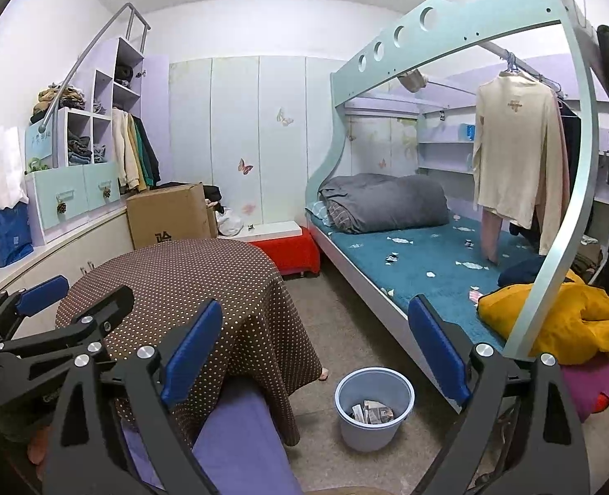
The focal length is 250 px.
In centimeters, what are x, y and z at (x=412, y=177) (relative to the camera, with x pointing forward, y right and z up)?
(173.2, 80.5, 51.7)

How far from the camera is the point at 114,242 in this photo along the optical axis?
105.6cm

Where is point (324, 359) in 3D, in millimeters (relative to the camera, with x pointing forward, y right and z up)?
(1152, 92, -547)

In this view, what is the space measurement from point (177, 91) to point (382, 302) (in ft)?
6.852

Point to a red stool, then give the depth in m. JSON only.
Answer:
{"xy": [289, 252], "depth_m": 1.858}

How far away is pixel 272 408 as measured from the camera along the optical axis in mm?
517

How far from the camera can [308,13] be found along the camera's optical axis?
156.0 cm

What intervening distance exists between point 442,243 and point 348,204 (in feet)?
2.074

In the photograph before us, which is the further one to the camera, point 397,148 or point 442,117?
point 397,148

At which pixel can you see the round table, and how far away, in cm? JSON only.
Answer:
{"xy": [182, 272], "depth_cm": 54.5}

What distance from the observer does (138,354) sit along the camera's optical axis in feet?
0.229

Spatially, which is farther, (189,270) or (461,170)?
(461,170)

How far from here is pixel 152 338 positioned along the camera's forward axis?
0.320m

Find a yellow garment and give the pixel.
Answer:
(570,322)

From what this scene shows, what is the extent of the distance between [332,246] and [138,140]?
1475 mm

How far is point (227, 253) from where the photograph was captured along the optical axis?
2.115 feet

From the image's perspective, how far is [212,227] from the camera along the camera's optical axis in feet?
5.675

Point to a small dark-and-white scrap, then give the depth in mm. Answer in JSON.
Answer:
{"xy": [393, 258], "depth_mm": 1206}

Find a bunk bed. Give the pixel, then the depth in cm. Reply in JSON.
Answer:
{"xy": [417, 264], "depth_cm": 110.8}

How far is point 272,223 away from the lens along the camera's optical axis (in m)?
2.073

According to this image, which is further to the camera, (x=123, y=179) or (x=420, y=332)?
(x=123, y=179)

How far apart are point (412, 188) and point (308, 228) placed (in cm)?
93.9

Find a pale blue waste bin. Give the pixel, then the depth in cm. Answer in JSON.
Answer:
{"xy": [372, 431], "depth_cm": 56.3}
